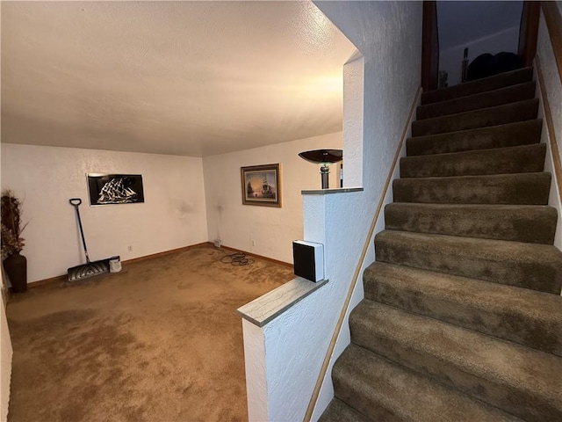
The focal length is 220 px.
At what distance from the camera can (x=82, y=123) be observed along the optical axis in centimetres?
233

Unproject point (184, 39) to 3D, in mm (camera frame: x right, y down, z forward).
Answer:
(-481, -858, 1105)

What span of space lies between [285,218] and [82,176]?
342cm

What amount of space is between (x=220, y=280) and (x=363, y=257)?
2457 mm

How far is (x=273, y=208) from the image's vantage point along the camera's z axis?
3.92m

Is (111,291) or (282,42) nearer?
(282,42)

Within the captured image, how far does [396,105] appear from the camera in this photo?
6.30 ft

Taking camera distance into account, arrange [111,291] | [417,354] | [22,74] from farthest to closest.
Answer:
[111,291] > [22,74] > [417,354]

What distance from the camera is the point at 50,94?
1609 mm

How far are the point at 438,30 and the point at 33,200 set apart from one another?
6704mm

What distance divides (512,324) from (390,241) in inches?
26.8

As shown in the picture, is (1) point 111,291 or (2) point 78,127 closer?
(2) point 78,127

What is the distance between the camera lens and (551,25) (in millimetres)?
1375

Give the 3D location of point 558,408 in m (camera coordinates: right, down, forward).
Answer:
(1.00, 0.71, 0.80)

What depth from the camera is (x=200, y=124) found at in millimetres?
2529

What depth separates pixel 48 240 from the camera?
339 centimetres

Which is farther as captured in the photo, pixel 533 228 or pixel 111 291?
pixel 111 291

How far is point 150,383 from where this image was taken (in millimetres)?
1561

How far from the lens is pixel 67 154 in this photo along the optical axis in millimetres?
3475

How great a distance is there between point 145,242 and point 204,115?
3.23 metres

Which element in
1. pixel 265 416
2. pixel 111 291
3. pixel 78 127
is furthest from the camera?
pixel 111 291

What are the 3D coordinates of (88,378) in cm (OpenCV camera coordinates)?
(-142, 123, 163)

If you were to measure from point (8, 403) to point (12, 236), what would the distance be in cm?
250
